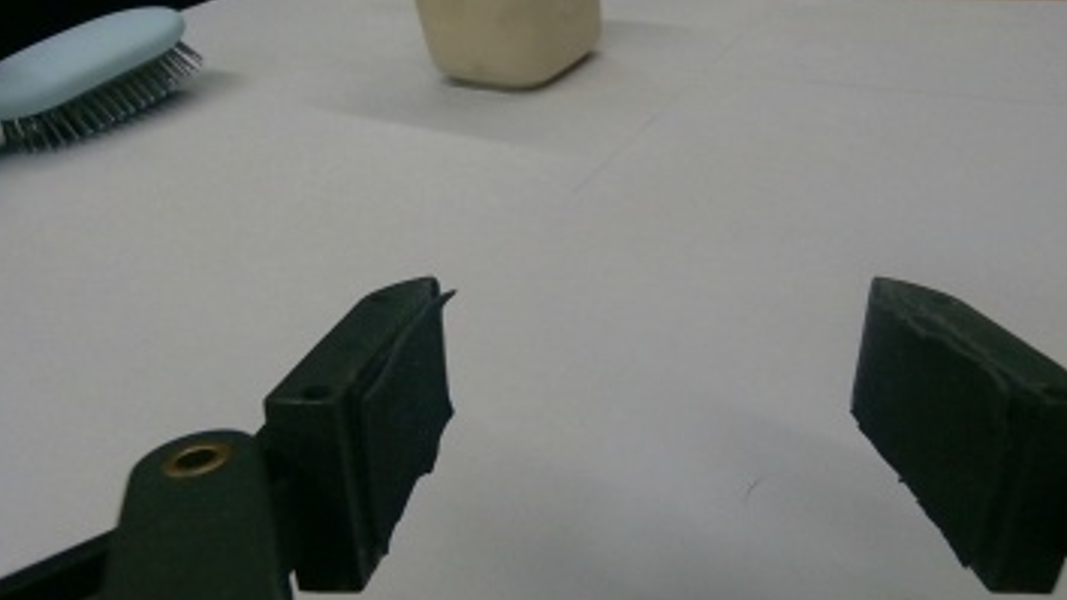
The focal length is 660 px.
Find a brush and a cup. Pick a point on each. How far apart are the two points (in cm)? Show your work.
Brush: pixel (82, 70), depth ≈ 34.5 cm
Cup: pixel (507, 10), depth ≈ 31.6 cm
Difference in the image plane ≈ 23.0 cm
Depth difference = 34.5 - 31.6 = 2.9 cm
Distance = √(difference in the image plane² + depth difference²) = √(23.0² + 2.9²) = 23.2 cm
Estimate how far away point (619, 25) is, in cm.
42.0
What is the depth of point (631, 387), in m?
0.177
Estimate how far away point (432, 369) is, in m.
0.089
